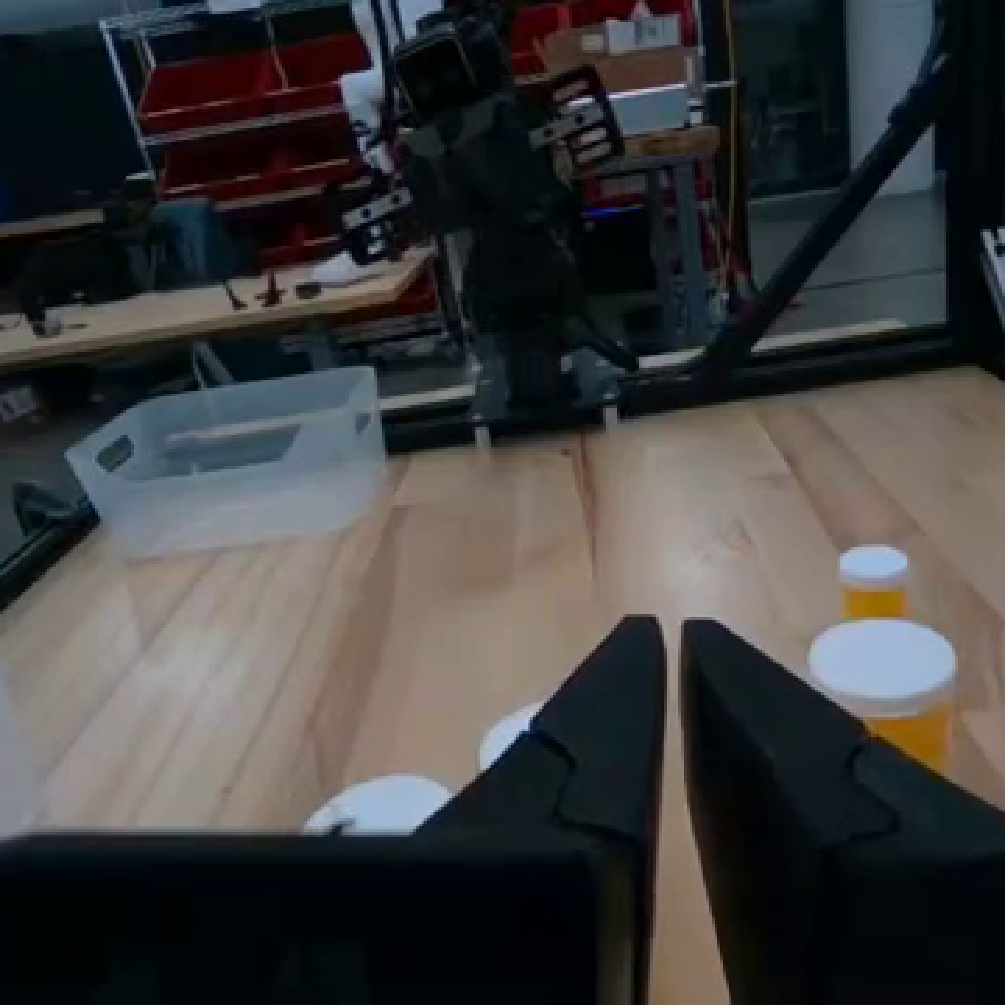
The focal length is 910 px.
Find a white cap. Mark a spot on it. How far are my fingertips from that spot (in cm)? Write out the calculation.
Where the fingertips would meet: pixel (686, 669), depth: about 11.0 cm
White cap: pixel (883, 660), depth: about 29.0 cm
Ahead = object depth - fingertip depth = 29.0 - 11.0 = 18.0 cm
Right of the fingertips: about 8.0 cm
Down from the fingertips: about 2.9 cm
Straight-line distance = sqrt(ahead^2 + right^2 + down^2) = sqrt(18.0^2 + 8.0^2 + 2.9^2) = 19.9 cm
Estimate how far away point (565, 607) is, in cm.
48.0
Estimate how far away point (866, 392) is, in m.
0.726
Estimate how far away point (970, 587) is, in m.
0.442
